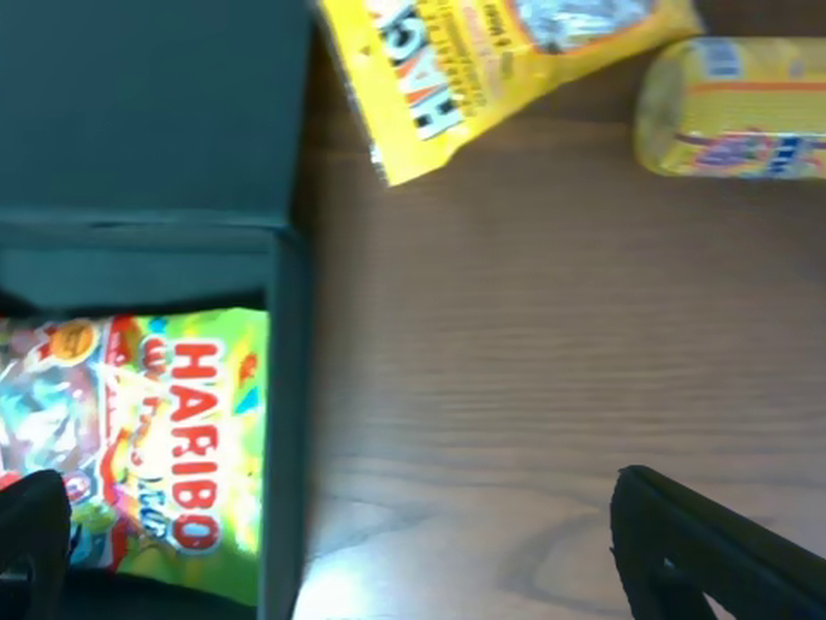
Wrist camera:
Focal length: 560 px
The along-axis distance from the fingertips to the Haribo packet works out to 152 mm.
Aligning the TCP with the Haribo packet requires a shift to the left.
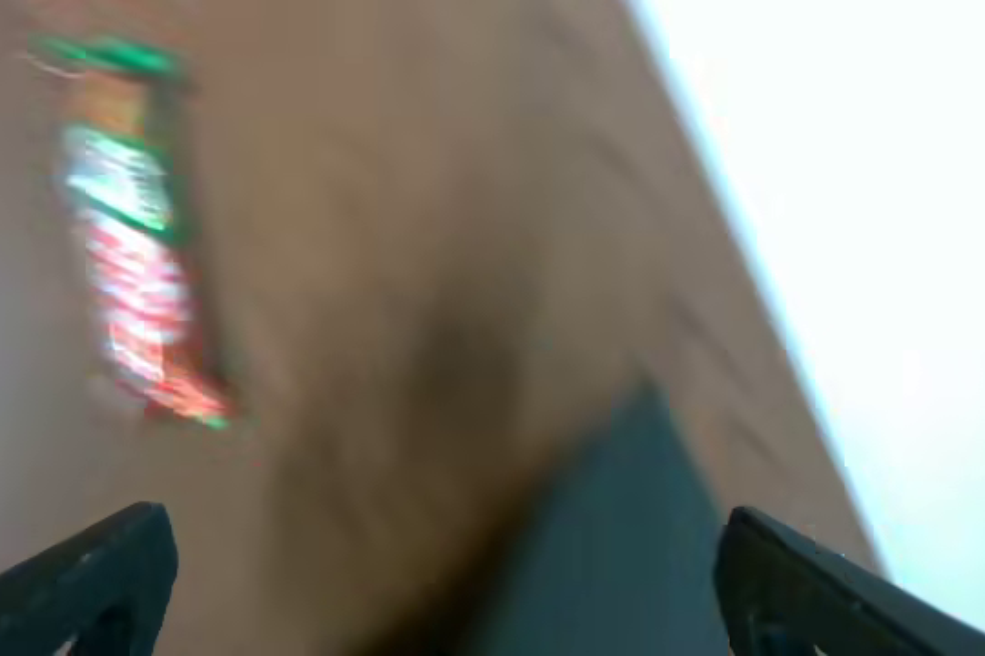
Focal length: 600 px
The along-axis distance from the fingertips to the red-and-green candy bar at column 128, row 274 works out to 117 mm.
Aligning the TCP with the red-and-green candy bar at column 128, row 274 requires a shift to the left.
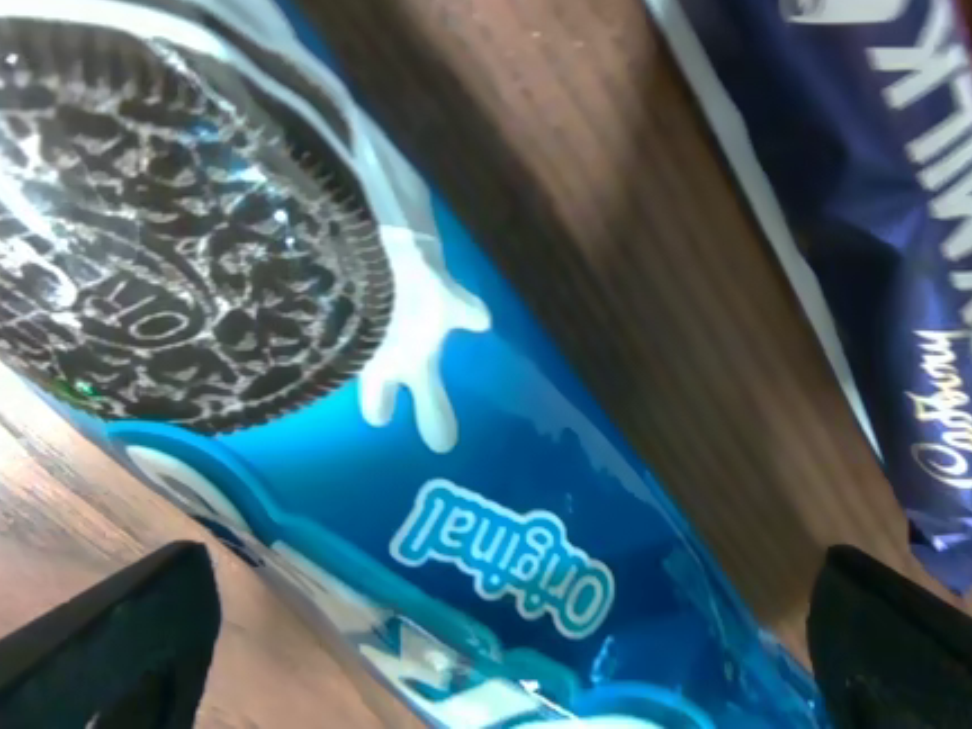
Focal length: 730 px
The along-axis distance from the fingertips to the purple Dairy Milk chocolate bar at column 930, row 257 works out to 15 mm.
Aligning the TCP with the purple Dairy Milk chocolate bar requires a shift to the right.
